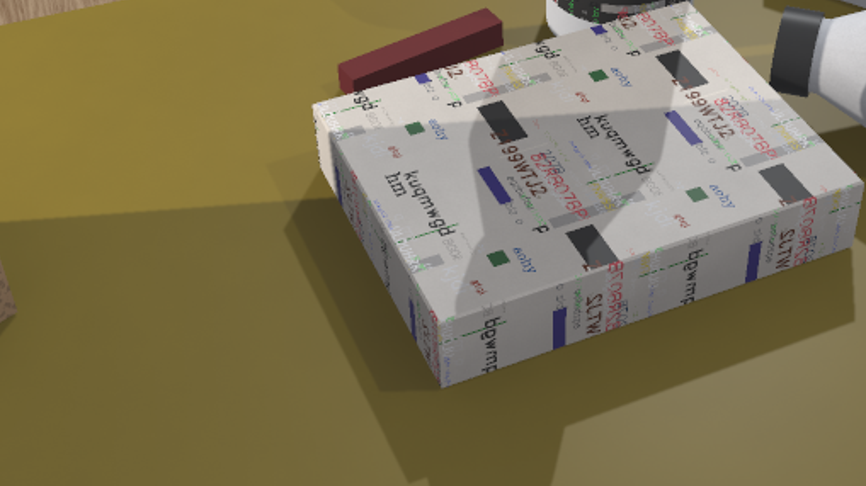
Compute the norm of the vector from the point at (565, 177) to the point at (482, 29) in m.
0.110
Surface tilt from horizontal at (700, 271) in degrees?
90
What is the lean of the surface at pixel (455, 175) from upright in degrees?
90
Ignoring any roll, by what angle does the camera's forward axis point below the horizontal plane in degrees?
43
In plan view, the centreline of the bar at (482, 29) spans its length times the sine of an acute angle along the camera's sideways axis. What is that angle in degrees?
61
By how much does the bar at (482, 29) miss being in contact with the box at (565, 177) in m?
0.028
